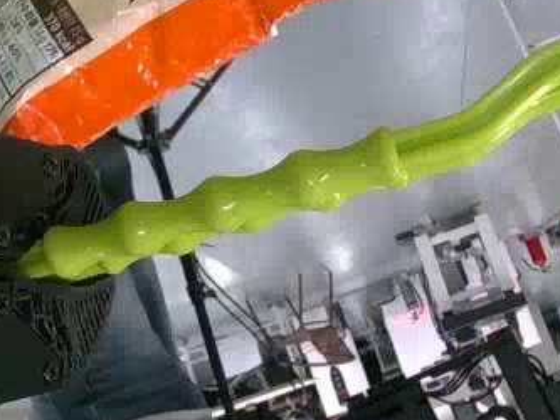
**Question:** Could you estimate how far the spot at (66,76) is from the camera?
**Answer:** 0.202 metres

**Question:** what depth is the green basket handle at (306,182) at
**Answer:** 0.155 metres

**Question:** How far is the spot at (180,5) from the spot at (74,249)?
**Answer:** 0.082 metres

